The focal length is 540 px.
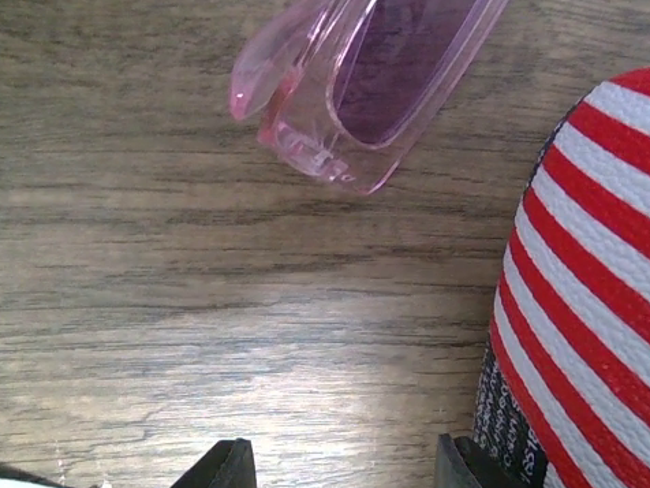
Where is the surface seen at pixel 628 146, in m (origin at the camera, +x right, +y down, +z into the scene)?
(0.043, -0.014, 0.074)

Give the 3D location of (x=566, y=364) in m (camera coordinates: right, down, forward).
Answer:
(0.037, 0.019, 0.080)

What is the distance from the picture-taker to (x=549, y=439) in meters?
0.083

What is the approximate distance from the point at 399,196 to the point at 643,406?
0.233 ft

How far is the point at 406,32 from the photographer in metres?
0.117

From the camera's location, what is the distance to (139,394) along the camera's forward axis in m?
0.127

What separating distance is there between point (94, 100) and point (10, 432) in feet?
0.261

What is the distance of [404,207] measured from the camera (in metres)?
0.125

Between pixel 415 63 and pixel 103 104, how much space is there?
0.067m

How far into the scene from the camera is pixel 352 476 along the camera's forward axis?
0.137 meters

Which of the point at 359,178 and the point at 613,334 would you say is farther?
the point at 359,178

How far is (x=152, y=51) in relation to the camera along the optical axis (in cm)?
11.3

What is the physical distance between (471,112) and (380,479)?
3.76 inches

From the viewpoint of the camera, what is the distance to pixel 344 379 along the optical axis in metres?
0.132

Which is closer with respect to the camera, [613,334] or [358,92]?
[613,334]

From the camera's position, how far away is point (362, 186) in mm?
123

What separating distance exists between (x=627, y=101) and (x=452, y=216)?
0.175 feet

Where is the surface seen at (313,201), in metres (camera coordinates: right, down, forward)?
(-0.003, -0.009, 0.122)

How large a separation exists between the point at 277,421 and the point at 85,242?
62 millimetres

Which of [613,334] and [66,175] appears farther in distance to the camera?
[66,175]

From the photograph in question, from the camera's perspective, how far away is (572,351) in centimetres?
7.9
